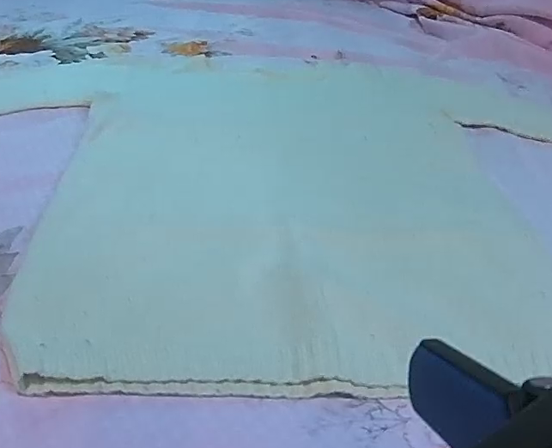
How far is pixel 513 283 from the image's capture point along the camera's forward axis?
41.1 centimetres

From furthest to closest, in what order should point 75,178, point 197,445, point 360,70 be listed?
point 360,70 > point 75,178 > point 197,445

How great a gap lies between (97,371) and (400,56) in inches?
27.96

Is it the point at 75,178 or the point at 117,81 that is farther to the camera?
the point at 117,81

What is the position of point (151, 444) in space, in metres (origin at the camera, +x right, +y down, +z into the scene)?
(-0.054, 0.100, 0.273)

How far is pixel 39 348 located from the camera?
12.32 inches

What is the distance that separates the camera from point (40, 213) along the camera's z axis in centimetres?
43.4

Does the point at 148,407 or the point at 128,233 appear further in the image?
the point at 128,233

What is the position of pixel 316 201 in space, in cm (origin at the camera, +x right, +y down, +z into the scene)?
(3.0, -1.7, 48.1)

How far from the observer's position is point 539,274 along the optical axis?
423mm

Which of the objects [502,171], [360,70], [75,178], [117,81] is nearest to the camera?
[75,178]

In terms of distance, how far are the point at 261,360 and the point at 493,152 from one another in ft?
1.25

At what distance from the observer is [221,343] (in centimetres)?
33.8

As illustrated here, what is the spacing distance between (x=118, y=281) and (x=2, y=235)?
9.8cm

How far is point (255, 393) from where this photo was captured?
0.31m

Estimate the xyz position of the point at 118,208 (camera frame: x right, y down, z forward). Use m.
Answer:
(-0.113, -0.011, 0.450)

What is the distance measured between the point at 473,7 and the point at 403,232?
705 mm

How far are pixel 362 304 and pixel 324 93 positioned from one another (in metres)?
0.37

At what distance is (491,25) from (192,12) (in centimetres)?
50.9

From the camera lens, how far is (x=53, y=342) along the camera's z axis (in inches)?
12.51

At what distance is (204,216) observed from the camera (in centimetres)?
45.0

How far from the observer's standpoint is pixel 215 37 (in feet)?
2.98

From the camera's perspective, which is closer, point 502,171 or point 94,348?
point 94,348
